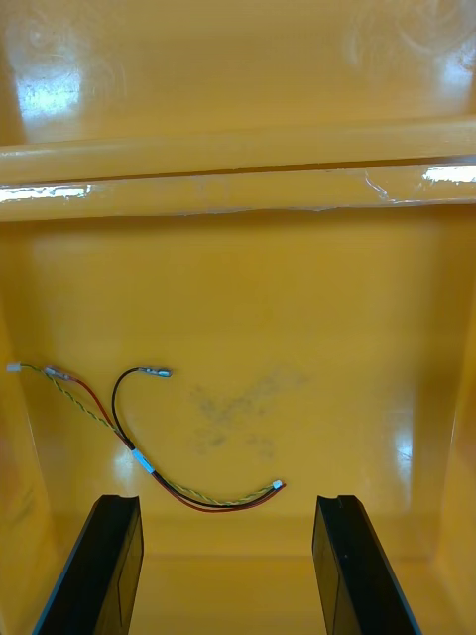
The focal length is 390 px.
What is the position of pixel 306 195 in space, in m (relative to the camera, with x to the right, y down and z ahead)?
(0.032, -0.051, 0.163)

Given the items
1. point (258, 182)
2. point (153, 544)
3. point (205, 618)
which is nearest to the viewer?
point (258, 182)

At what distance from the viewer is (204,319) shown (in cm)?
25.1

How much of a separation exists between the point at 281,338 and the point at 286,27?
17.2 centimetres

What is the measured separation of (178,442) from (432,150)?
0.760 feet

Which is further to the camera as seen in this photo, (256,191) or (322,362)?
(322,362)

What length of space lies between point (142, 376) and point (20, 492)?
0.401ft

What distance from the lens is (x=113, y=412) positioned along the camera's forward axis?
0.28m

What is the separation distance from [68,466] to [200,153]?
0.25m

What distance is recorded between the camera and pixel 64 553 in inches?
12.49

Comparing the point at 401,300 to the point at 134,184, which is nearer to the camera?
the point at 134,184

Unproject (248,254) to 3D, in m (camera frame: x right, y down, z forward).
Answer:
(0.011, -0.038, 0.237)

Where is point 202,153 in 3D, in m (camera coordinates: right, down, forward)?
(-0.011, -0.068, 0.162)

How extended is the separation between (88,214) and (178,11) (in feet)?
0.40

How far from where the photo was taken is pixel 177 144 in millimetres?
162

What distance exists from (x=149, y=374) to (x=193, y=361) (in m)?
0.03

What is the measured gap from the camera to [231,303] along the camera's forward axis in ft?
0.81

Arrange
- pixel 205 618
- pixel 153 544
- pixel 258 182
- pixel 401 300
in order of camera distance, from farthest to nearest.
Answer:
1. pixel 153 544
2. pixel 205 618
3. pixel 401 300
4. pixel 258 182

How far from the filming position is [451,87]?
205 mm

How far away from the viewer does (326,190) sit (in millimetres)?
162

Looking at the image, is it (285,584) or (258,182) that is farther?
(285,584)

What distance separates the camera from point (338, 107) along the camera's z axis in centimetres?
21.0

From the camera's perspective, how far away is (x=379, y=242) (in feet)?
0.76
